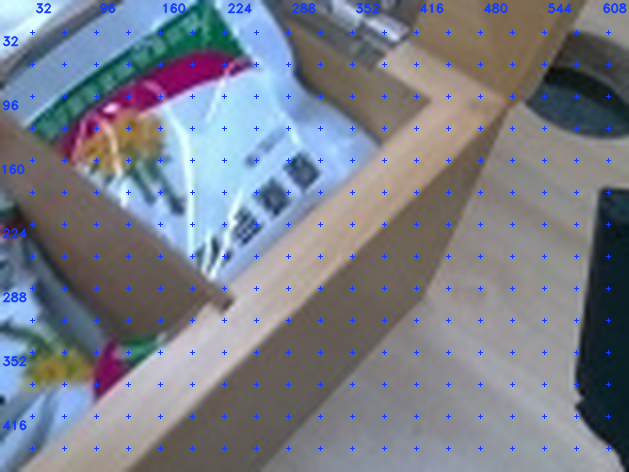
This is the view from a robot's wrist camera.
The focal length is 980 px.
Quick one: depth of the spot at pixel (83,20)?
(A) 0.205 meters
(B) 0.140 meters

A

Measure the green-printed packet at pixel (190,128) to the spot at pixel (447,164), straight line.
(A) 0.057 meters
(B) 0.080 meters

A

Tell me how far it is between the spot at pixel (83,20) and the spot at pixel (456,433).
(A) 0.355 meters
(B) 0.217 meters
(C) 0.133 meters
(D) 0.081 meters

C

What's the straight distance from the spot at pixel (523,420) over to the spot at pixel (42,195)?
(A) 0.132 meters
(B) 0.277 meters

A

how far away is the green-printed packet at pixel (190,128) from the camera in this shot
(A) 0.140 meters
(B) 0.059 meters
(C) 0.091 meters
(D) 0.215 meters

D

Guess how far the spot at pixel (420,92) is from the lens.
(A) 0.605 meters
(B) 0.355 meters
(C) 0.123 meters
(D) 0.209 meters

D

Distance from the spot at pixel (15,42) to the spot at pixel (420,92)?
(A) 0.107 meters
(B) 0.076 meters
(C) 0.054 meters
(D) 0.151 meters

A

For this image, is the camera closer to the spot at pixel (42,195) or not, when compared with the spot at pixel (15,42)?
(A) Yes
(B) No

A

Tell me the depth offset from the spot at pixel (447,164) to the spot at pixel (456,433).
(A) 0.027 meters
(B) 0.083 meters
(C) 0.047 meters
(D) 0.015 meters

C

